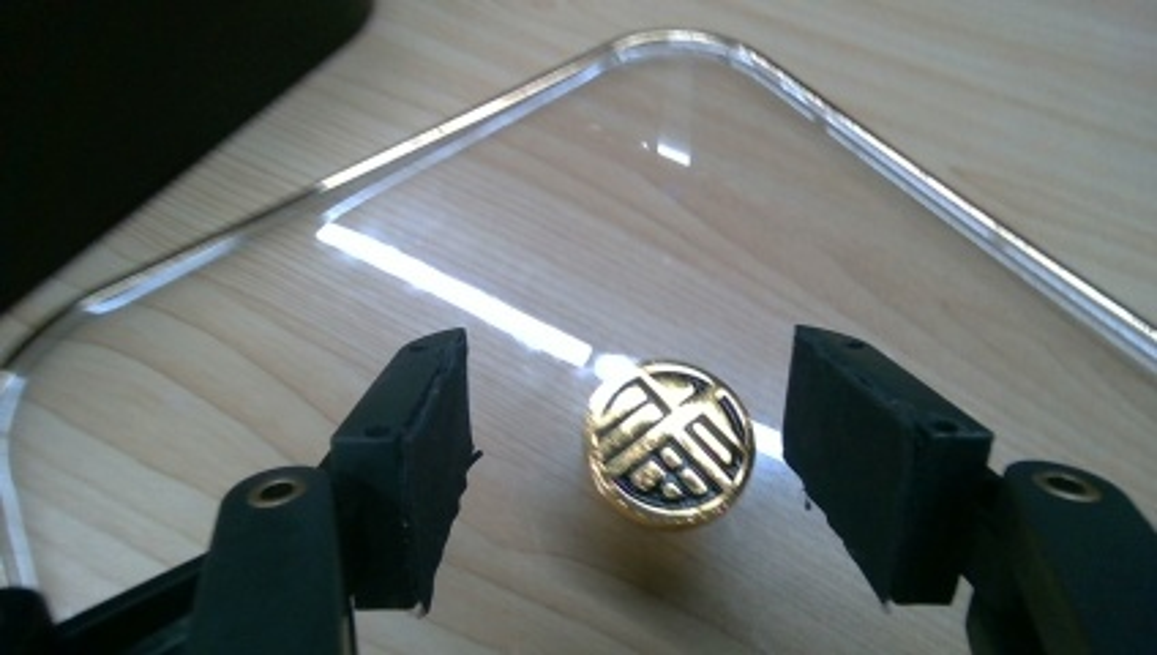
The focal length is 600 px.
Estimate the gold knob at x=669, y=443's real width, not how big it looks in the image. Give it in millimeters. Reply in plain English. The breadth of the gold knob at x=669, y=443 is about 38 millimeters.
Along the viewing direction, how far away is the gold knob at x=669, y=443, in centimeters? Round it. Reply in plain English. The gold knob at x=669, y=443 lies at roughly 14 centimeters from the camera.
